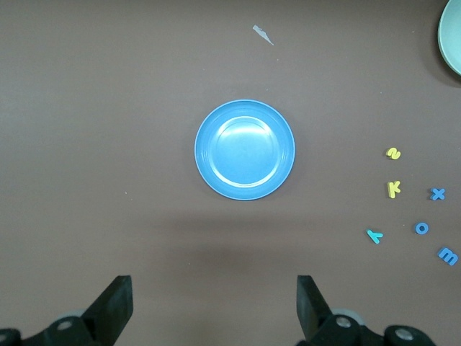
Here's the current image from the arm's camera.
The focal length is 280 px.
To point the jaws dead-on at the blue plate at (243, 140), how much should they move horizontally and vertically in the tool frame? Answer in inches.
1.3 in right; 3.8 in up
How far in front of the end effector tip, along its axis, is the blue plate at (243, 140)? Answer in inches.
16.1 in
